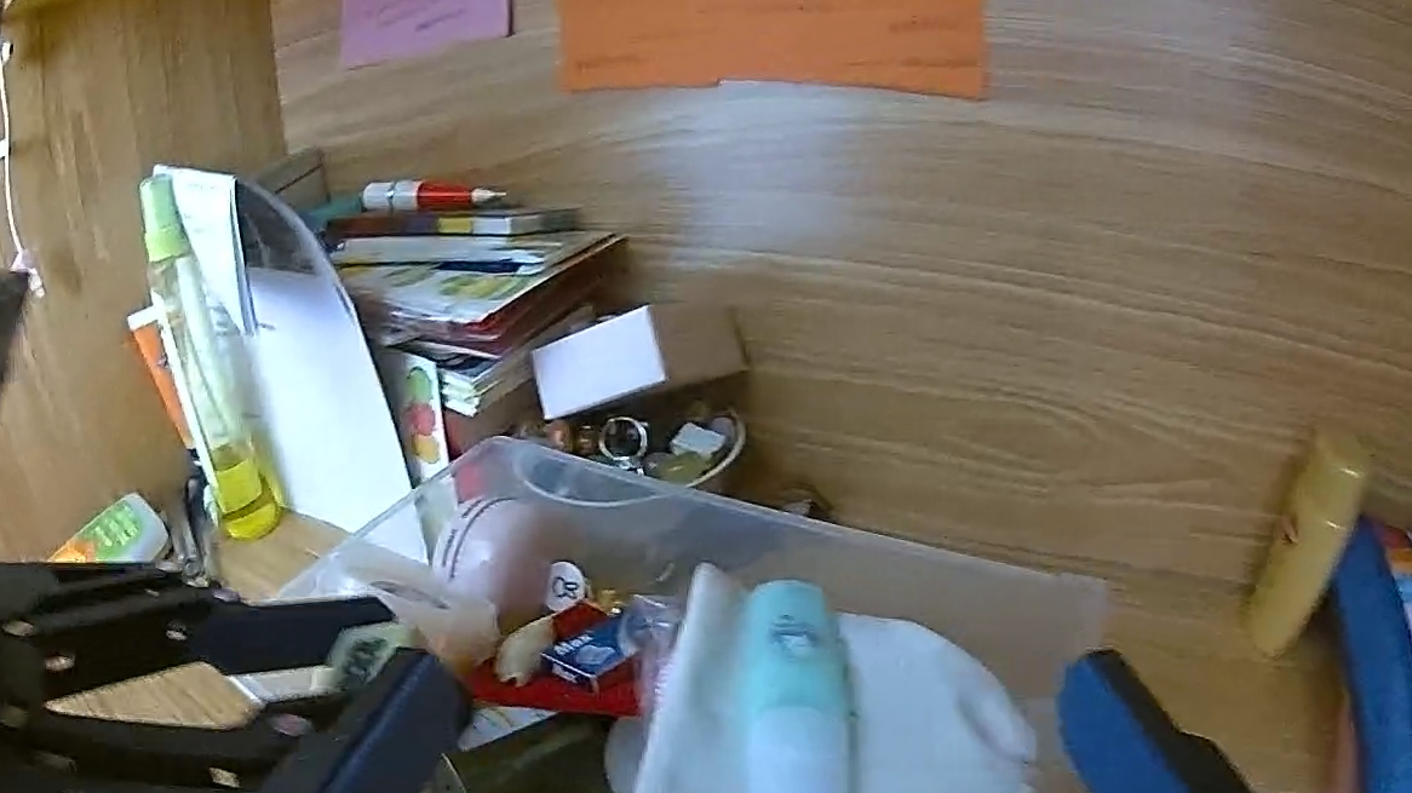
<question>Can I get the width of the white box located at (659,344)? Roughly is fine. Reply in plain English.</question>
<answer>Approximately 34 millimetres.</answer>
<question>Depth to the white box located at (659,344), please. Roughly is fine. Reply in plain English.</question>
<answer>The white box located at (659,344) sits about 309 millimetres away.</answer>
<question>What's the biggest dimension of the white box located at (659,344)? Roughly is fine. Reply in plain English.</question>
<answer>I'd guess 98 millimetres.</answer>
